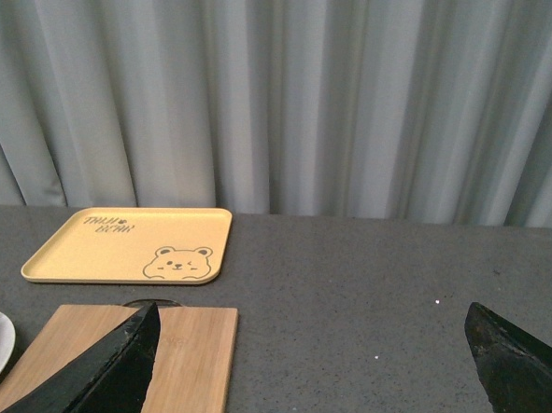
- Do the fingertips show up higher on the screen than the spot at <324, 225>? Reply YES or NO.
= NO
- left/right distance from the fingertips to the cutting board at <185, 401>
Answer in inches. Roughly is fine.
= left 4
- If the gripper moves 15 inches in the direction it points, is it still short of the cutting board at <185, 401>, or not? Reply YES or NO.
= NO
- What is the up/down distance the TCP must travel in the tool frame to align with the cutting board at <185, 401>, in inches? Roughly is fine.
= down 10
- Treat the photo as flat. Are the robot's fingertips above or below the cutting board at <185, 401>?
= above
